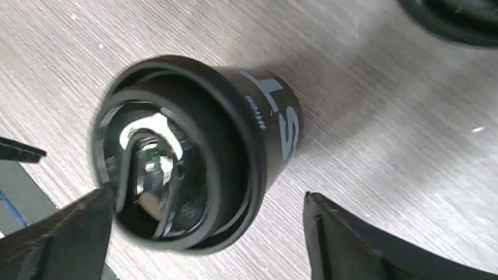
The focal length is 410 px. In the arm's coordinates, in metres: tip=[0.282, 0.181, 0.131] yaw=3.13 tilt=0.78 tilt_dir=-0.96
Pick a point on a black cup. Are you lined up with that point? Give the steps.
Black cup: at (194, 139)
Where the gripper would land if lowered vertically: (210, 197)
Error right in the picture ≈ -0.005 m
Error up in the picture ≈ 0.022 m
Picture right, in the arm's axes = (cos(yaw), sin(yaw)) = (cos(3.13), sin(3.13)) = (-1.000, 0.012)
Picture up, in the arm's axes = (-sin(yaw), cos(yaw)) = (-0.012, -1.000)
Move = error right × picture right + error up × picture up = -0.005 × (-1.000, 0.012) + 0.022 × (-0.012, -1.000) = (0.005, -0.022) m
Target = tip + move = (0.282, 0.181) + (0.005, -0.022) = (0.287, 0.159) m
Distance to move = √(0.005² + (-0.022)²) = 0.023 m
Lined up (within 0.02 m)? 0.023 ≥ 0.02, so no
